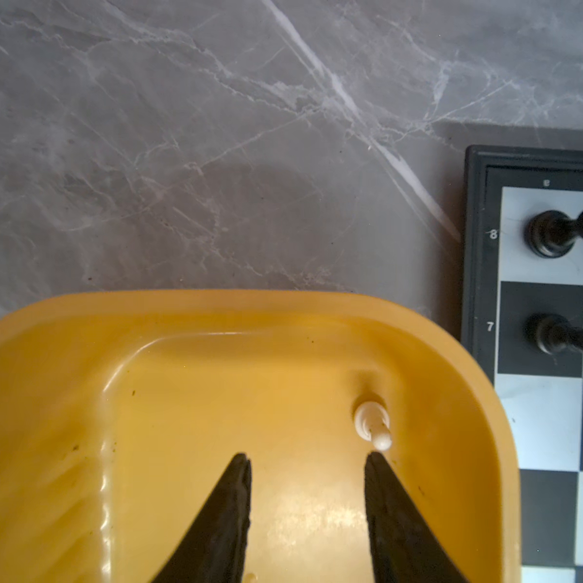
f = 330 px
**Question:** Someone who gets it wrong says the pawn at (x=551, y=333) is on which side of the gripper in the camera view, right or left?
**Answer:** Left

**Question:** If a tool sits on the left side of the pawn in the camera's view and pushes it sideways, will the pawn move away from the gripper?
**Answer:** Yes

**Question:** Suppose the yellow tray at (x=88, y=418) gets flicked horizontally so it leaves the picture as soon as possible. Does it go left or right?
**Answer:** Left

